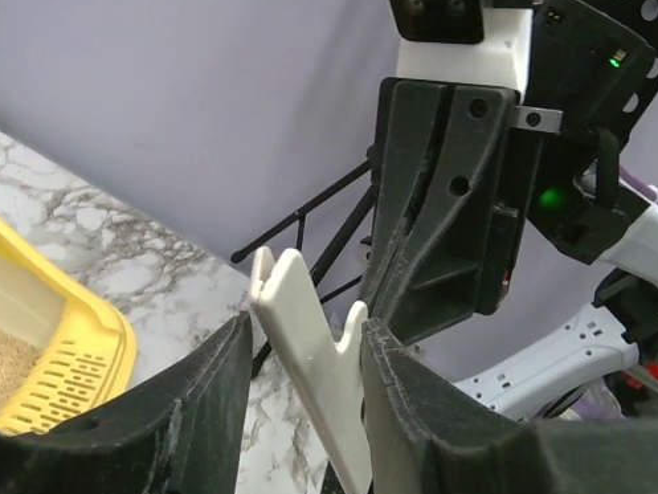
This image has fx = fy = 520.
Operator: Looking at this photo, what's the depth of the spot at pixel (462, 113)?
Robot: 0.213 metres
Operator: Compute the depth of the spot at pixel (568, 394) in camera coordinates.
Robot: 0.816 metres
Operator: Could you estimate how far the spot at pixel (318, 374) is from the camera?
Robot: 0.152 metres
